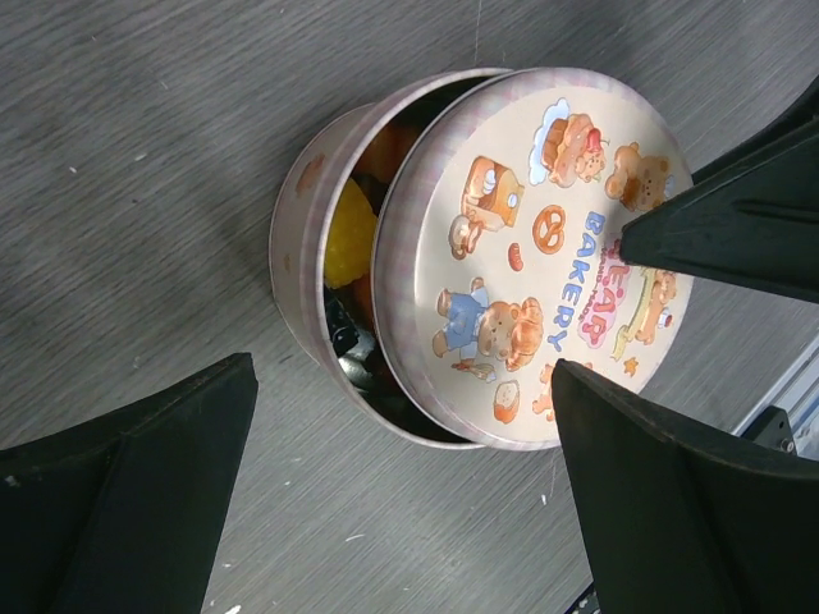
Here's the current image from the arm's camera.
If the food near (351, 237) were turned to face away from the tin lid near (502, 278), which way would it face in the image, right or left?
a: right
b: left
b: left

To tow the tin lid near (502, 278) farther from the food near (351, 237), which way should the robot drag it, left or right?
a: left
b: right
b: right

